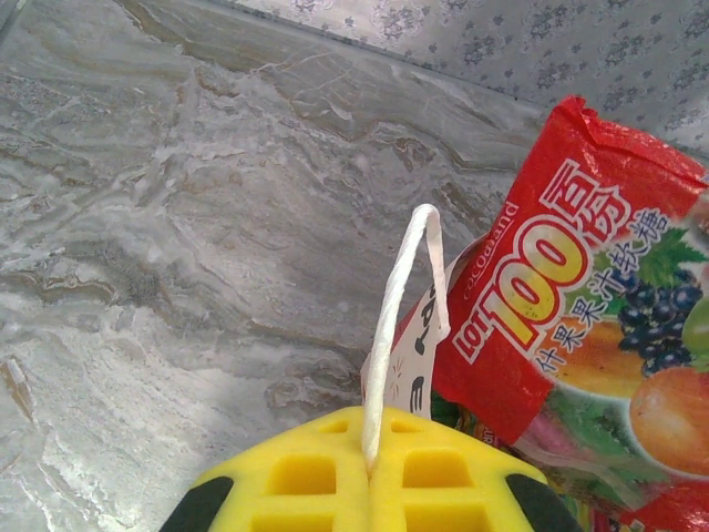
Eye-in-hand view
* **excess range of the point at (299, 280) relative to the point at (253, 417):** 5.7 centimetres.
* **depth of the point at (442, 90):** 57.5 centimetres.
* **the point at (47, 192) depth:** 37.7 centimetres.
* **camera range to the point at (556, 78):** 60.4 centimetres.
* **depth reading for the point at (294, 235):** 43.2 centimetres.
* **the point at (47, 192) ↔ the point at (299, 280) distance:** 23.4 centimetres.
